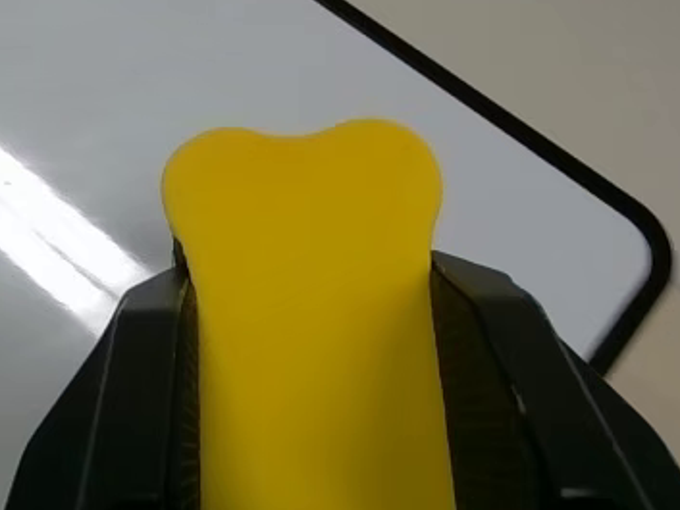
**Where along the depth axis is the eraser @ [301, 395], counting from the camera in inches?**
3.4 in

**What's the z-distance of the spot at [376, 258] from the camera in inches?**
3.7 in

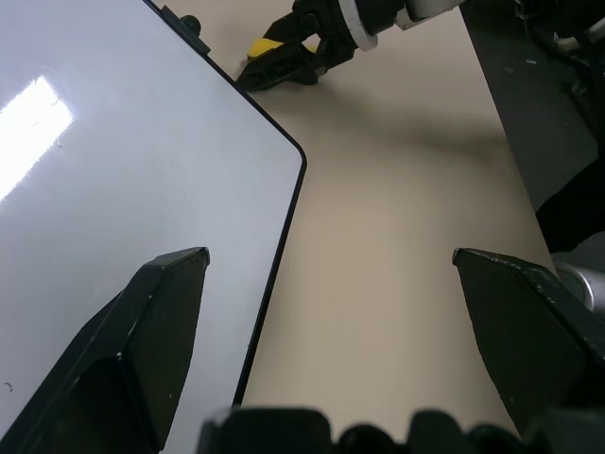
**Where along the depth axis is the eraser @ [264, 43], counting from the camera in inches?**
11.8 in

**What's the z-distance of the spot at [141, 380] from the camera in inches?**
2.4 in

